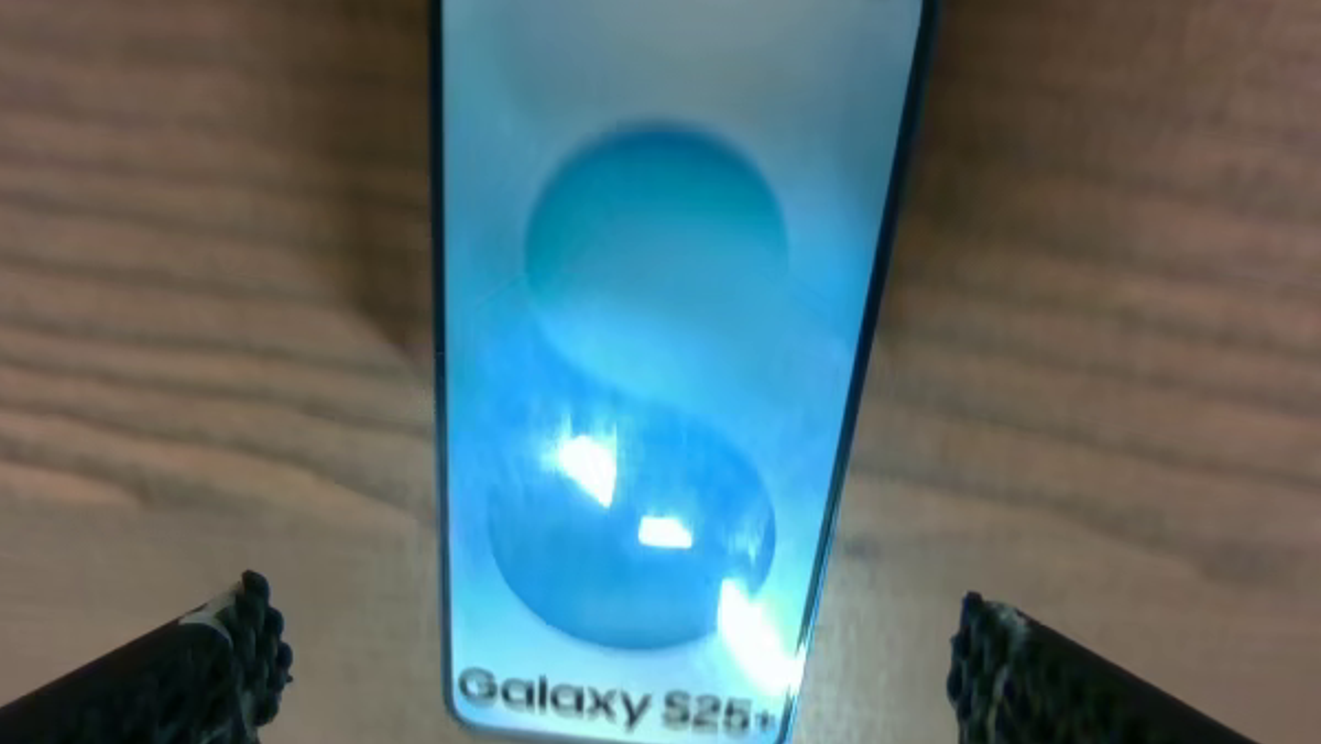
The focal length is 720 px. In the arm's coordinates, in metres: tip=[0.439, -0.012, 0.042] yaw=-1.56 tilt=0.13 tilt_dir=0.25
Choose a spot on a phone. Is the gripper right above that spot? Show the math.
Phone: at (672, 144)
Where the gripper would land: (625, 501)
Error right in the picture ~ 0.007 m
Error up in the picture ~ 0.063 m
Picture right, in the arm's axes = (cos(yaw), sin(yaw)) = (cos(-1.56), sin(-1.56)) = (0.011, -1.000)
Picture up, in the arm's axes = (-sin(yaw), cos(yaw)) = (1.000, 0.011)
Move = error right * picture right + error up * picture up = 0.007 * (0.011, -1.000) + 0.063 * (1.000, 0.011) = (0.063, -0.006) m
Target = tip + move = (0.439, -0.012) + (0.063, -0.006) = (0.502, -0.018) m
Length of the move = sqrt(0.063**2 + (-0.006)**2) = 0.063 m
Lined up (within 0.02 m)? 0.063 >= 0.02, so no
